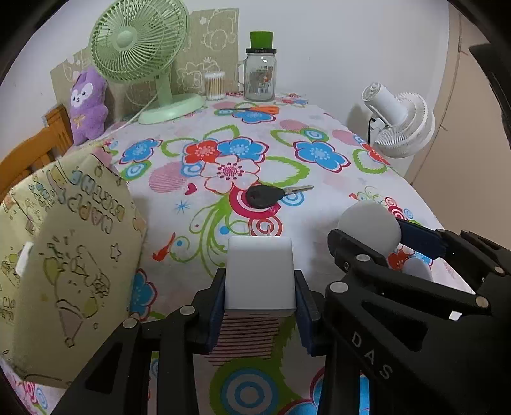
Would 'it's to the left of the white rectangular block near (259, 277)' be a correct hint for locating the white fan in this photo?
no
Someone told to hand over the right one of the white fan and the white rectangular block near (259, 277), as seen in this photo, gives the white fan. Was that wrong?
no
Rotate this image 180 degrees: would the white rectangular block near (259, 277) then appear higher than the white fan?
yes
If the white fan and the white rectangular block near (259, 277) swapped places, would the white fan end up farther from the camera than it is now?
no
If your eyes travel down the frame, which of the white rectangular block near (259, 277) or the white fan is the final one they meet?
the white rectangular block
